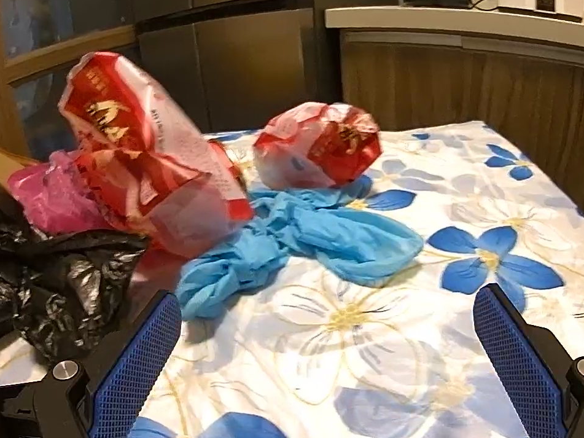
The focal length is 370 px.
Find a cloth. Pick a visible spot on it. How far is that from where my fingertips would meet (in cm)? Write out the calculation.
Where the fingertips would meet: at (330, 292), depth ≈ 12.9 cm
Cloth: at (364, 246), depth ≈ 23.2 cm
Ahead = object depth - fingertip depth = 23.2 - 12.9 = 10.3 cm
Right of the fingertips ≈ 2.2 cm
Down from the fingertips ≈ -0.1 cm
Straight-line distance = sqrt(ahead^2 + right^2 + down^2) = sqrt(10.3^2 + 2.2^2 + (-0.1)^2) = 10.5 cm
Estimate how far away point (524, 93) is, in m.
0.739
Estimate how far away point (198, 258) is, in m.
0.211
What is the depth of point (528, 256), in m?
0.243
